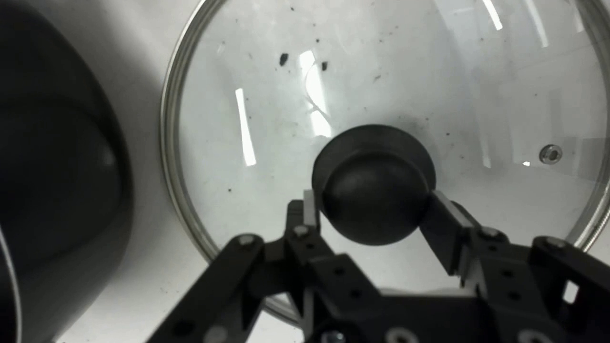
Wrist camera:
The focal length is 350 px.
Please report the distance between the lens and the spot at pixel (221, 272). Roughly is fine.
~10 centimeters
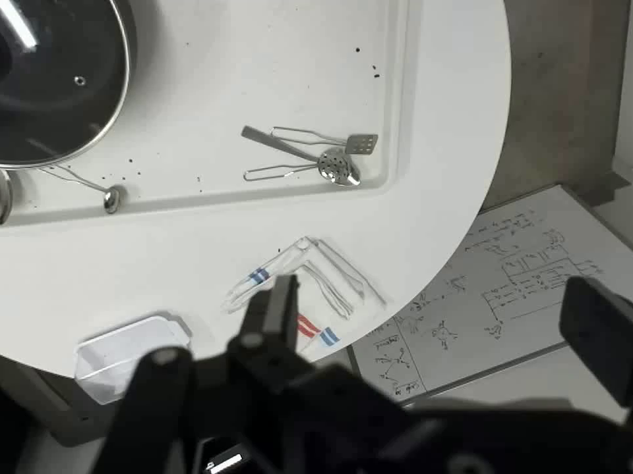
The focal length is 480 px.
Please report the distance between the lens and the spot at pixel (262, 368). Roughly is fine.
~11 centimeters
